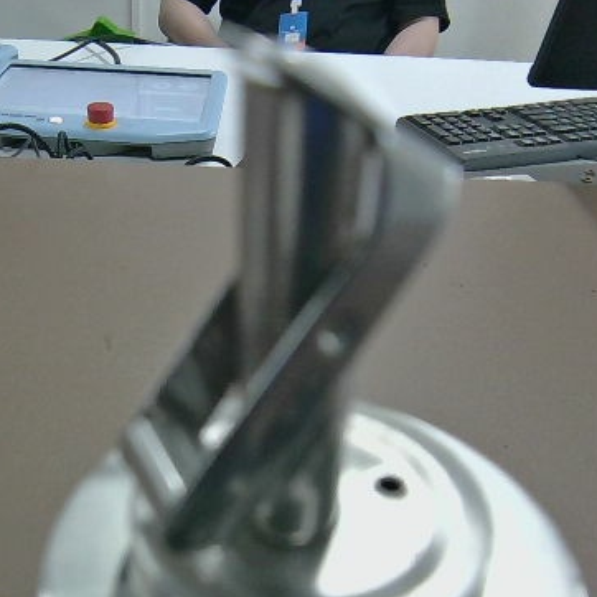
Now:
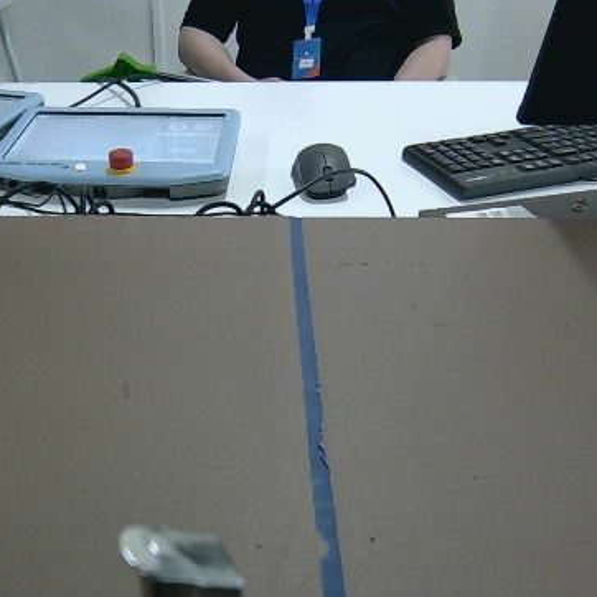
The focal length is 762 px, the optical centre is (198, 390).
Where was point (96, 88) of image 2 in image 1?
[73, 46]
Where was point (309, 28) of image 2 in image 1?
[295, 2]
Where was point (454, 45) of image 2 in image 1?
[441, 28]
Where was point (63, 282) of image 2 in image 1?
[37, 226]
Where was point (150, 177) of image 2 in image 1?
[132, 133]
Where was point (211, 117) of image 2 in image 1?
[197, 78]
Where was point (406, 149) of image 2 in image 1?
[400, 119]
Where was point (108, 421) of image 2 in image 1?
[87, 374]
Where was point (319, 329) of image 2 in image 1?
hidden
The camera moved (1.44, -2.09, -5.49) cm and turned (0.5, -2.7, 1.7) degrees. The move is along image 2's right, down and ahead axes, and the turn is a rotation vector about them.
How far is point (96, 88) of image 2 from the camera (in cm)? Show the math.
Same point in image 1: (73, 46)
Lens distortion: small
Corrected for the turn = (73, 46) rotated by (-0.5, 2.7, -1.7) degrees = (100, 60)
Disparity in y = 60 - 88 = -28 px
Pixels from centre = 60 - 390 = -330 px
Depth = (focal length × move down - pixels from centre × move ahead) / disparity = (762 × (-2.09) - (-330) × (-5.49)) / (-28) = (-1592.58 - 1811.7) / (-28) = -3404.28 / (-28) = 121.6 cm
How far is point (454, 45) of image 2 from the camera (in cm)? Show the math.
Same point in image 1: (441, 28)
Lens distortion: small
Corrected for the turn = (441, 28) rotated by (-0.5, 2.7, -1.7) degrees = (469, 23)
Disparity in y = 23 - 45 = -22 px
Pixels from centre = 23 - 390 = -367 px
Depth = (focal length × move down - pixels from centre × move ahead) / disparity = (762 × (-2.09) - (-367) × (-5.49)) / (-22) = (-1592.58 - 2014.83) / (-22) = -3607.41 / (-22) = 164.0 cm
